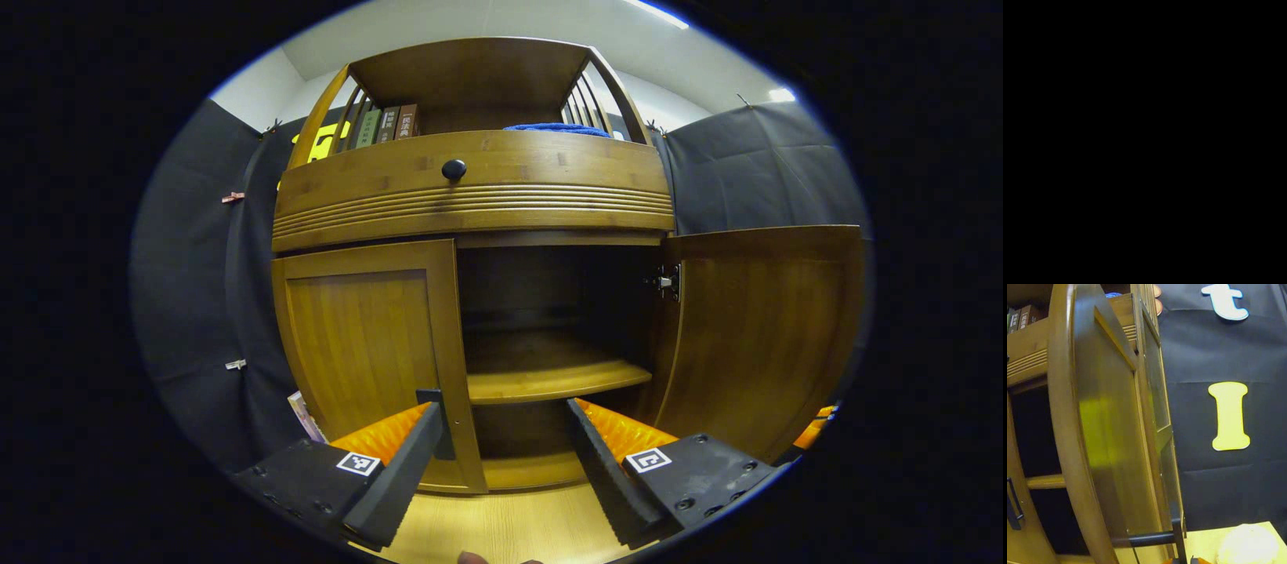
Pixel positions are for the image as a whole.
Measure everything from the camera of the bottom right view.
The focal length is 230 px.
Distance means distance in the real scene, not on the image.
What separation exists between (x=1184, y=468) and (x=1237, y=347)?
2.143 feet

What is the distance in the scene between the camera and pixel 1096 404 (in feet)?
0.493

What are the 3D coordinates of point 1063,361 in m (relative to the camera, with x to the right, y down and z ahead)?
(-0.045, -0.039, 0.113)

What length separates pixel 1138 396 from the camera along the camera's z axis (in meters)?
0.367

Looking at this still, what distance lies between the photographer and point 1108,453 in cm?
16.1

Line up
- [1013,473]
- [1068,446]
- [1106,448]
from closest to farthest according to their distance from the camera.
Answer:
[1068,446] → [1106,448] → [1013,473]

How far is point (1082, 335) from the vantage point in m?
0.130

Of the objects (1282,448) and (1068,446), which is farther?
(1282,448)

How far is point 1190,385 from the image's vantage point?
915mm

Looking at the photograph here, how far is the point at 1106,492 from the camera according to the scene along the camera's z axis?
0.135 metres

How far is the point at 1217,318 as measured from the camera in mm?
939

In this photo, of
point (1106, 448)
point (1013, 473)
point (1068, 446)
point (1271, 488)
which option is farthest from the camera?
point (1271, 488)

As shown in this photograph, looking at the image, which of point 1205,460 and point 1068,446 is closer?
point 1068,446

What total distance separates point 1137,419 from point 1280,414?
81.3cm

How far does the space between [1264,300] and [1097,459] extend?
1.311 meters

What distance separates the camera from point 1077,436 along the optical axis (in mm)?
113

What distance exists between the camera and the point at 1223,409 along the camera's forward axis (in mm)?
901

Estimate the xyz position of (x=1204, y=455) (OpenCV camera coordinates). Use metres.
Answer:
(0.234, 0.142, 0.894)

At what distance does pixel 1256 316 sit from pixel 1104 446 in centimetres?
116.0

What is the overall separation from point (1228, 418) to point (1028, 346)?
0.780 metres

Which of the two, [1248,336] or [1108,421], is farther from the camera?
[1248,336]

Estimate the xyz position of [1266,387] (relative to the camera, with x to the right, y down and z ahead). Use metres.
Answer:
(0.520, -0.201, 0.900)

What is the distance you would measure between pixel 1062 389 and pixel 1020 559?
0.622 m
